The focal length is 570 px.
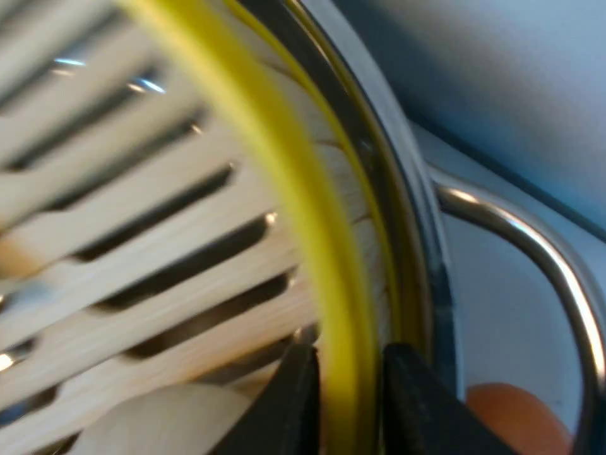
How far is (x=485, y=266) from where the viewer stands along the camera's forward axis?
0.173m

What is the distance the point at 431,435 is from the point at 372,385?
0.069 feet

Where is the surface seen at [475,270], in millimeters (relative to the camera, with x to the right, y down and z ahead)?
(53, 13, 173)

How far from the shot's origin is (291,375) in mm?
98

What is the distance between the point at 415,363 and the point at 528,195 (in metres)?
0.093

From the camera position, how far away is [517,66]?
0.574ft

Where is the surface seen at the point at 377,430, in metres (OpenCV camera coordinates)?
(0.013, 0.036, 0.101)

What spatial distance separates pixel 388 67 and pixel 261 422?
12.9 centimetres

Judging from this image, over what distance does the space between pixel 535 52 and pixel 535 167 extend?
3.5cm

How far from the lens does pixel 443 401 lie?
0.289 feet

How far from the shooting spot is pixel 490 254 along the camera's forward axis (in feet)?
0.569

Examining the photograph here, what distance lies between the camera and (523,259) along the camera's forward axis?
0.173 m

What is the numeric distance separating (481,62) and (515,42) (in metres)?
0.012

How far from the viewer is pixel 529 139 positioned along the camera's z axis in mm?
175

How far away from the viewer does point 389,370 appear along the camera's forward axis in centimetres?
10.1

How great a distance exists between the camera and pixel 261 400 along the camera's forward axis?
9.1 centimetres

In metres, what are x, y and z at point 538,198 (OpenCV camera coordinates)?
(0.073, -0.009, 0.175)
